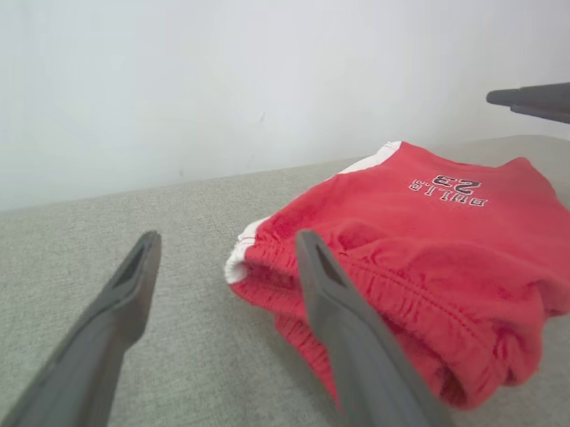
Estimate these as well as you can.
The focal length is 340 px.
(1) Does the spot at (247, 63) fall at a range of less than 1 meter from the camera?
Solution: yes
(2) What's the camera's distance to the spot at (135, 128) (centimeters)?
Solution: 40.3 centimeters
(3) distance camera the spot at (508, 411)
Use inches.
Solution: 6.7 inches
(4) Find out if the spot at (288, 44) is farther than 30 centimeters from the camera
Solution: yes
